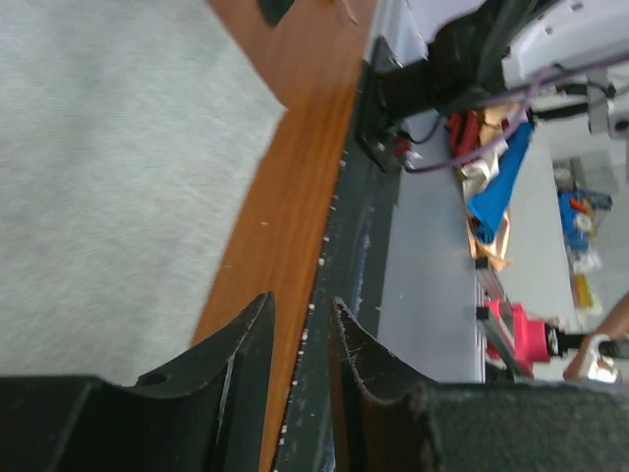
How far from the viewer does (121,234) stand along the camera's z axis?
184 mm

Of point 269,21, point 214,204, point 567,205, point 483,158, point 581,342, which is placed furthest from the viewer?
point 567,205

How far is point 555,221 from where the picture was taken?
2.321 m

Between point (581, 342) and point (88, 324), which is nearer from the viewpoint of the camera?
point (88, 324)

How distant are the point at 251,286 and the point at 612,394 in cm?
23.9

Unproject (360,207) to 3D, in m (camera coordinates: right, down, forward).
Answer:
(0.041, -0.033, 0.404)

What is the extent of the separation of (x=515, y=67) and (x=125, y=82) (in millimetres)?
361

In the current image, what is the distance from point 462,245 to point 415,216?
250 millimetres

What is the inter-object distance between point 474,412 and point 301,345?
27.4 cm

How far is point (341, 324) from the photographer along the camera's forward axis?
0.108m

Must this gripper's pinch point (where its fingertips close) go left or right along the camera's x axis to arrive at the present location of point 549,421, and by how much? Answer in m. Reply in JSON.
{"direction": "right", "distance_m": 0.027}

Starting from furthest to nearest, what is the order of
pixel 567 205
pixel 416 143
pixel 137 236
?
pixel 567 205 > pixel 416 143 > pixel 137 236

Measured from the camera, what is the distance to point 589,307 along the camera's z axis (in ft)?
7.162

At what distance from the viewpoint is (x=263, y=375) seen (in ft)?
0.390

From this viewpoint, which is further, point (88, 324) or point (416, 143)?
point (416, 143)

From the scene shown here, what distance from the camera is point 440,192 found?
0.665 metres

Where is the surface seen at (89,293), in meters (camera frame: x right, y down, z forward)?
(-0.103, 0.024, 0.169)

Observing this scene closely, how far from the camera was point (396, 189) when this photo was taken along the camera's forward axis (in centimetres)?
49.5

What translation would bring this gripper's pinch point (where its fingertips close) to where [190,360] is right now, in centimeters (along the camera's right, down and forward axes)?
(-2.0, 0.2, -6.5)

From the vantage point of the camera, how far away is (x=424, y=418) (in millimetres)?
32

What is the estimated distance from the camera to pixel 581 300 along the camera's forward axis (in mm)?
2190

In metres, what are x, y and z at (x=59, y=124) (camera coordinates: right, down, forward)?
(-0.116, -0.051, 0.168)

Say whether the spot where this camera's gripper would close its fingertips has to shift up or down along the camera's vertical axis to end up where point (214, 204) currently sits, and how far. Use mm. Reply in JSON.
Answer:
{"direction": "up", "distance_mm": 46}

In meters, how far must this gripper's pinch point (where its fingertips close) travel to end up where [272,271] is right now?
0.135

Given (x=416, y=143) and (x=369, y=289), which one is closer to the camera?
(x=369, y=289)

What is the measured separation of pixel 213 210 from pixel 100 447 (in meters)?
0.209

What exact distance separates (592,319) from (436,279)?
83.67 inches
